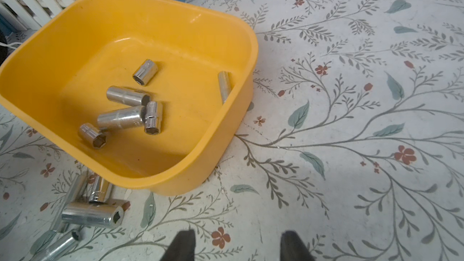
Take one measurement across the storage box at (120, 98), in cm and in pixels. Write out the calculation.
Physical size ≈ 16.6 cm
Edge pixels: (78, 160), (186, 3)
Apparent size = sqrt((186 - 78)^2 + (160 - 3)^2) = 191 px
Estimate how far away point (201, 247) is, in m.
0.19
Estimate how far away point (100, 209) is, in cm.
20.2
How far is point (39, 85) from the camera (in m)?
0.27
